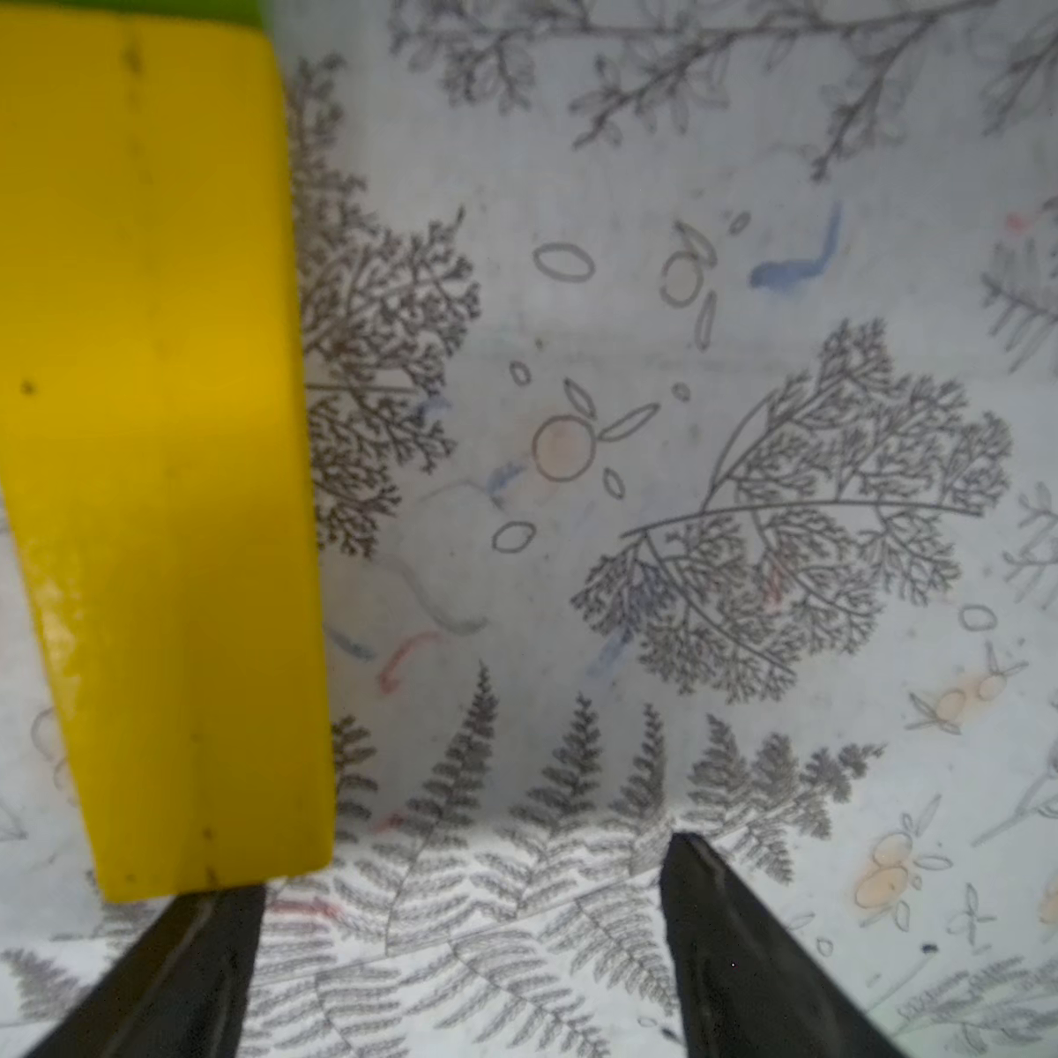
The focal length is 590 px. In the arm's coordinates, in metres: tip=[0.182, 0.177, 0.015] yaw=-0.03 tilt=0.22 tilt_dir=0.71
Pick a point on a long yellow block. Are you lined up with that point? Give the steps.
Long yellow block: at (98, 130)
Spot straight below the gripper: (460, 829)
Error right in the image ≈ -0.035 m
Error up in the image ≈ 0.092 m
Image right, in the arm's axes = (cos(yaw), sin(yaw)) = (cos(-0.03), sin(-0.03)) = (1.000, -0.030)
Image up, in the arm's axes = (-sin(yaw), cos(yaw)) = (0.030, 1.000)
Move = error right × image right + error up × image up = -0.035 × (1.000, -0.030) + 0.092 × (0.030, 1.000) = (-0.032, 0.093) m
Goal = tip + move = (0.182, 0.177) + (-0.032, 0.093) = (0.150, 0.270) m
Distance to move = √((-0.032)² + 0.093²) = 0.098 m
Lined up (within 0.02 m)? 0.098 ≥ 0.02, so no
